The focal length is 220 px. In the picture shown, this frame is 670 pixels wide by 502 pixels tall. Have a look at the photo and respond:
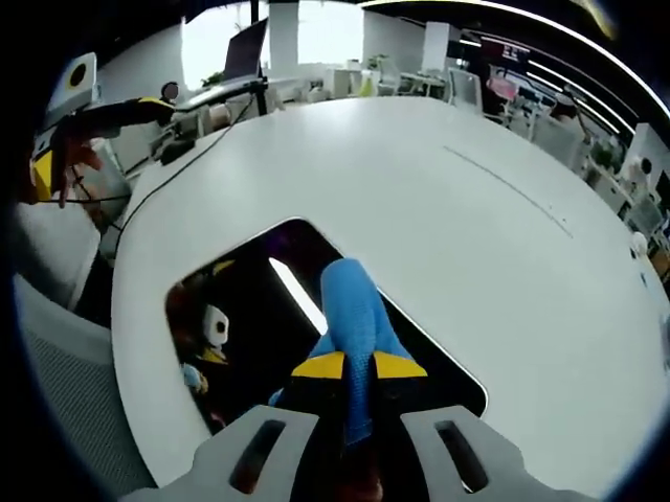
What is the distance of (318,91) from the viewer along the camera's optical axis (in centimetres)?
349.5

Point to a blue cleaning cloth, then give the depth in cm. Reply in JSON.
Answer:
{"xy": [351, 309], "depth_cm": 12.3}

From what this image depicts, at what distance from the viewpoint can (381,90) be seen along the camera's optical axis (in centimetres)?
270.7

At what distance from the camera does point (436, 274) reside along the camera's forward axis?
0.172m

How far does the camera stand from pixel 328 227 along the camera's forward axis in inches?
8.08

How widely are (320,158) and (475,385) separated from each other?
32.1 cm

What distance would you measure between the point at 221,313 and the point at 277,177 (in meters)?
0.192

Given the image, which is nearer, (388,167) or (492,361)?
(492,361)

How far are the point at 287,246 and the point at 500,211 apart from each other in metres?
0.260

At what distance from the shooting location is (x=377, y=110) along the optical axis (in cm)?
51.5

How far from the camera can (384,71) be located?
2466 mm

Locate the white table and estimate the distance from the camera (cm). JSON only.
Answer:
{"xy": [440, 199], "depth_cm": 24.0}

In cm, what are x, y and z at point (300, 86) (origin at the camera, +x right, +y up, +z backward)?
(-98.6, 354.8, -354.1)

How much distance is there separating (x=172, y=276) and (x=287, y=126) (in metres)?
0.402

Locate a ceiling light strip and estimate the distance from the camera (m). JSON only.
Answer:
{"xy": [295, 295], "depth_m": 0.155}

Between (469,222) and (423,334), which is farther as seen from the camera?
(469,222)

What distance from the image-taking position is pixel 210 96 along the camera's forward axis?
0.452 meters

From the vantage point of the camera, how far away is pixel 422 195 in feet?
0.799

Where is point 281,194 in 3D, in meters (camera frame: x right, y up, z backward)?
(-0.078, 0.072, -0.241)

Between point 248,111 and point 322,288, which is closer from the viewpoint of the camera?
point 322,288

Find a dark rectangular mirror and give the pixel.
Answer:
(251, 314)
